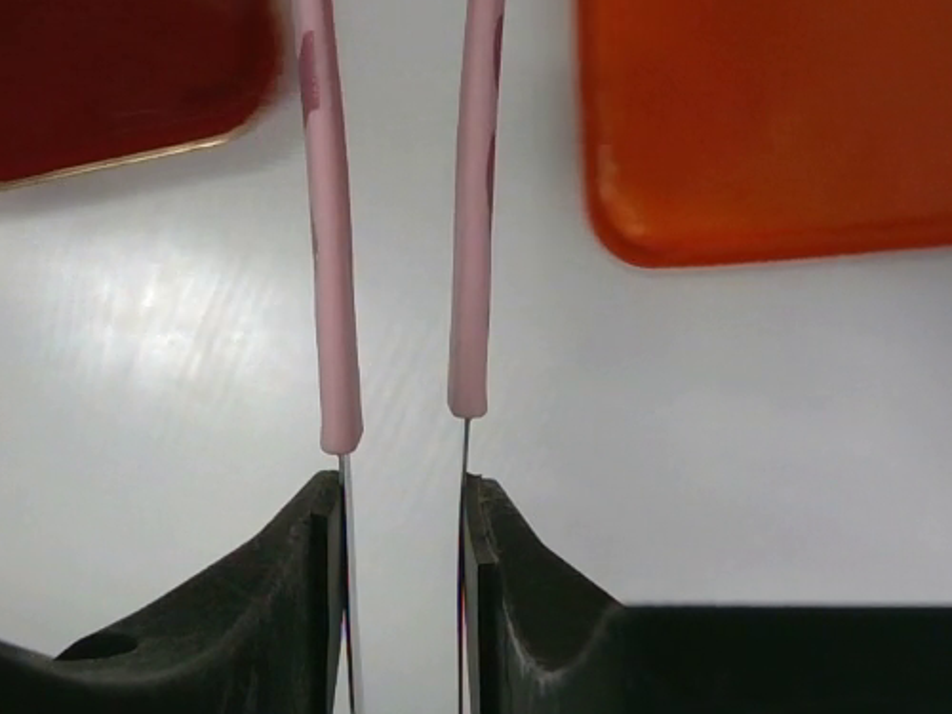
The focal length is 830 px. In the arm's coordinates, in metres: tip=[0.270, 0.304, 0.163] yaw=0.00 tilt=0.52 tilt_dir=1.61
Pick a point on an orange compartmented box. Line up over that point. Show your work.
Orange compartmented box: pixel (861, 96)
Spot straight below the gripper: (437, 294)
Error right in the image ~ 0.138 m
Error up in the image ~ 0.067 m
Image right, in the arm's axes = (cos(yaw), sin(yaw)) = (cos(0.00), sin(0.00)) = (1.000, 0.000)
Image up, in the arm's axes = (-sin(yaw), cos(yaw)) = (0.000, 1.000)
Move = error right * image right + error up * image up = 0.138 * (1.000, 0.000) + 0.067 * (0.000, 1.000) = (0.138, 0.067) m
New position = tip + move = (0.270, 0.304) + (0.138, 0.067) = (0.408, 0.371) m
Length of the move = sqrt(0.138**2 + 0.067**2) = 0.153 m
Lined up before moving (within 0.02 m)? 0.153 >= 0.02, so no
